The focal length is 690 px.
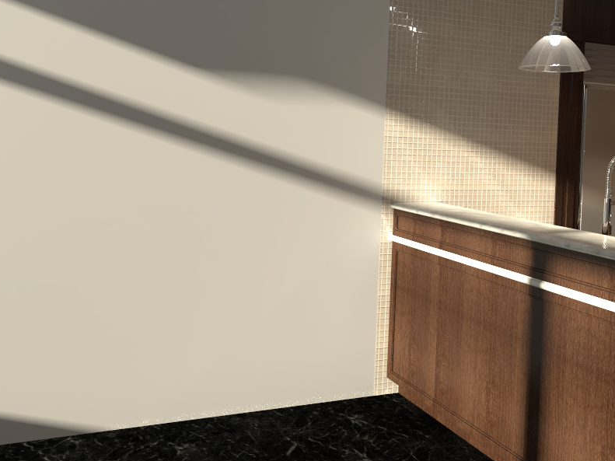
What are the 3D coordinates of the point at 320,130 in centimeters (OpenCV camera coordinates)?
(7, -54, 366)

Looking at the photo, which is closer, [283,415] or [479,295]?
[479,295]

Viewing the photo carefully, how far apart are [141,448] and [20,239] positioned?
110 cm

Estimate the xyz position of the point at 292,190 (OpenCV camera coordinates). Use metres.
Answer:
(-0.08, -0.22, 3.65)

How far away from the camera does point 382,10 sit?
3.70 metres

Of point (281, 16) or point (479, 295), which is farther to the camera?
point (281, 16)

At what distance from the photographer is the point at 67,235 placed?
128 inches

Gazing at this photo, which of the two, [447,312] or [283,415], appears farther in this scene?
[283,415]

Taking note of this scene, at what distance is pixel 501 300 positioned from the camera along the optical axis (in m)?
3.09

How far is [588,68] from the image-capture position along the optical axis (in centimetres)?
298

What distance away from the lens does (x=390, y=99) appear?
3802mm

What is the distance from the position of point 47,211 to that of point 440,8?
240 centimetres

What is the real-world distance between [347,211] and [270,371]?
3.08ft

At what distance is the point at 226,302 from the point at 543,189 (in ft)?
6.96

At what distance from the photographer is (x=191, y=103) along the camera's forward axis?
3371 millimetres

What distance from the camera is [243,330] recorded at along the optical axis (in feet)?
12.0

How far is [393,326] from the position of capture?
3962mm

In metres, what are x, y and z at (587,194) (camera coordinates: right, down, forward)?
(1.82, -0.23, 4.46)

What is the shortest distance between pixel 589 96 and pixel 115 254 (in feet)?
10.1

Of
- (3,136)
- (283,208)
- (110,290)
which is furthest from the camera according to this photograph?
(283,208)

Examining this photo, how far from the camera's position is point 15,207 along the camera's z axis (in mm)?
3134

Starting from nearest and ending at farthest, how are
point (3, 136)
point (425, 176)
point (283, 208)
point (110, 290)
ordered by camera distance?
point (3, 136) → point (110, 290) → point (283, 208) → point (425, 176)

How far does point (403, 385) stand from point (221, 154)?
1608mm
